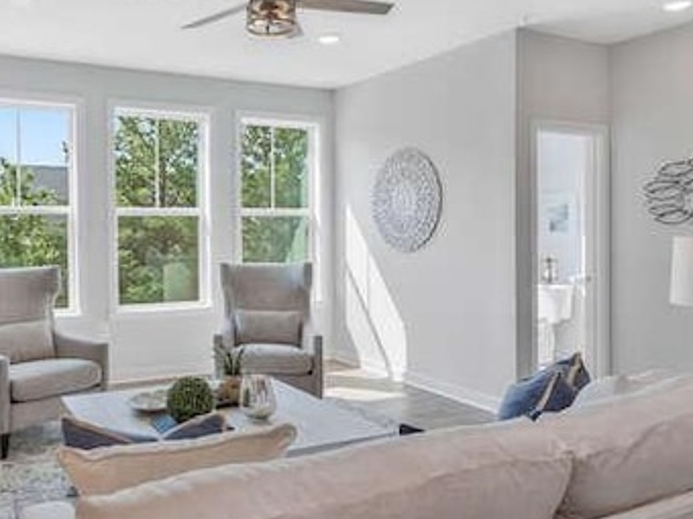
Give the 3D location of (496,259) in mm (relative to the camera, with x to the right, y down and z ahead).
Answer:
(994, -4, 4848)

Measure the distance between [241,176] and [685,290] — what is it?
402 centimetres

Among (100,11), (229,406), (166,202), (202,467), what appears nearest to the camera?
(202,467)

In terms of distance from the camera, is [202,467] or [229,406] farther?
[229,406]

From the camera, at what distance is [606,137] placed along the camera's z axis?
5182 millimetres

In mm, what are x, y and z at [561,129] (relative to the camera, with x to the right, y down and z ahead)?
(1449, -907, 4946)

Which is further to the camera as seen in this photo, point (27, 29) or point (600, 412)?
point (27, 29)

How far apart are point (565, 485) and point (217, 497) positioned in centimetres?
70

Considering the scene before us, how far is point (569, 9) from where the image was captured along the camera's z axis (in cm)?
431

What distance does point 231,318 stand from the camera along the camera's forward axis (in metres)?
4.91

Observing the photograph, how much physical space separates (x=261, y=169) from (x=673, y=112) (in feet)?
10.5

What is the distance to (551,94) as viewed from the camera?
4.88 metres

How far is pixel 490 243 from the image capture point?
490 cm

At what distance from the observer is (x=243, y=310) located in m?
5.03

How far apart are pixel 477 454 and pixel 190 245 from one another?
4791mm

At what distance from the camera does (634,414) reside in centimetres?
158

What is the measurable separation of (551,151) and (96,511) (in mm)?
6203

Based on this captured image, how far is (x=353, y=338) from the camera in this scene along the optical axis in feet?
20.6

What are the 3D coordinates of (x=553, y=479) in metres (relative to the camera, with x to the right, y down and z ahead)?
(0.38, 0.41, 1.35)

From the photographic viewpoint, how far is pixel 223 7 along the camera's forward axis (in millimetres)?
3970

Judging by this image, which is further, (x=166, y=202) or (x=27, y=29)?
(x=166, y=202)

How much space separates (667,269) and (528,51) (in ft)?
5.60

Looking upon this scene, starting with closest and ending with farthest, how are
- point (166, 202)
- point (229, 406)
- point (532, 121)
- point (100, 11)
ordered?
point (229, 406), point (100, 11), point (532, 121), point (166, 202)
